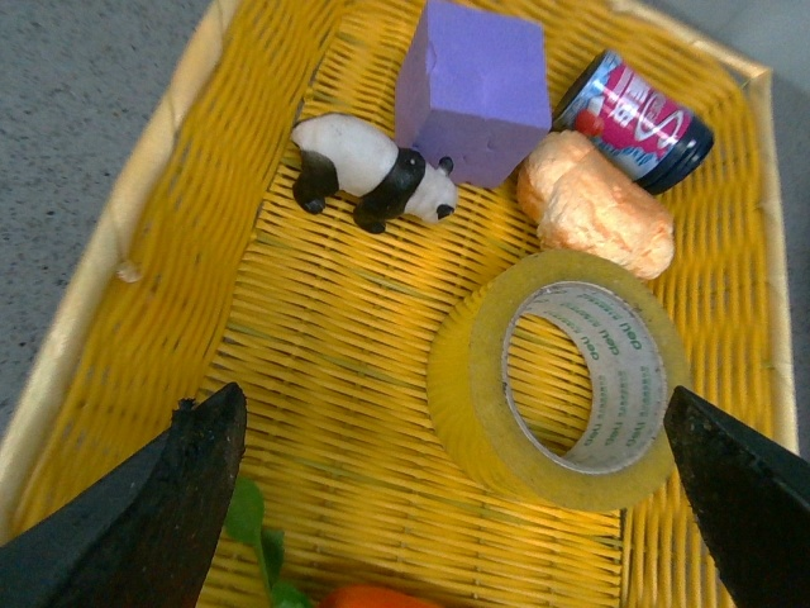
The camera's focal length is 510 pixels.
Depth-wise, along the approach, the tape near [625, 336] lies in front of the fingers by 0.119 metres.
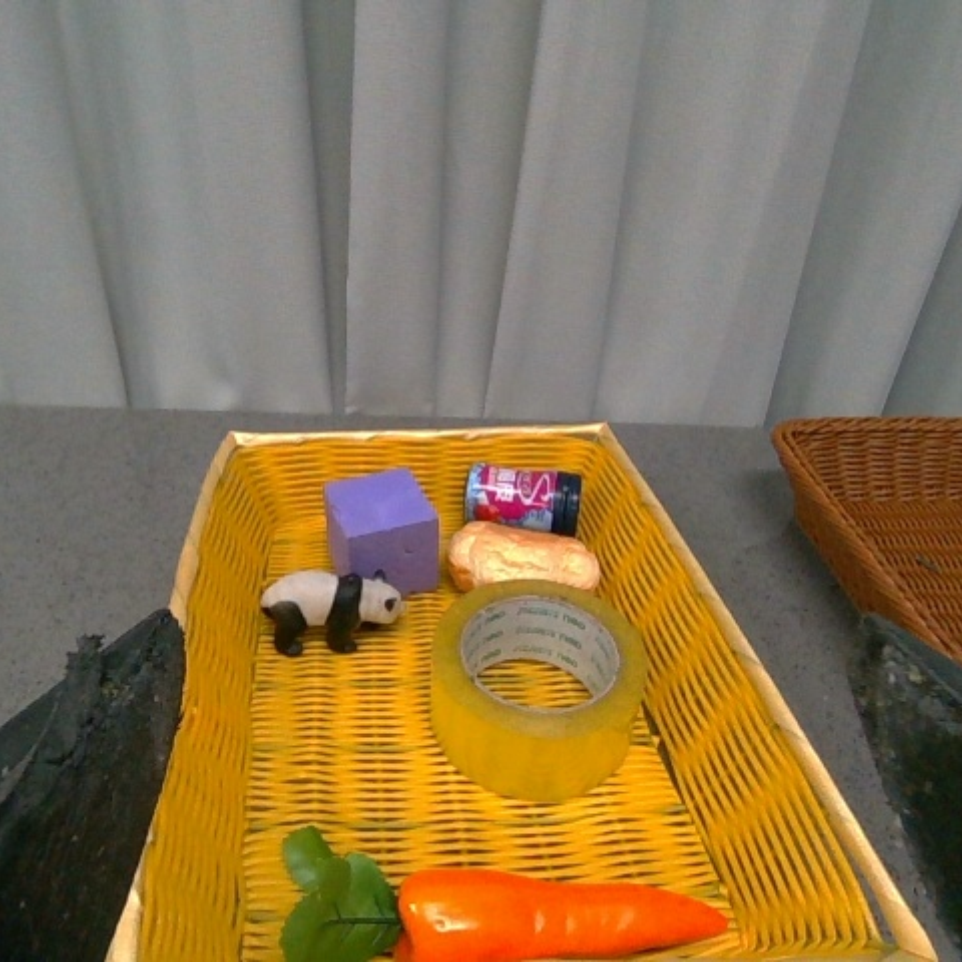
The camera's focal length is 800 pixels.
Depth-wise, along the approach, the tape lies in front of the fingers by 0.182 metres.
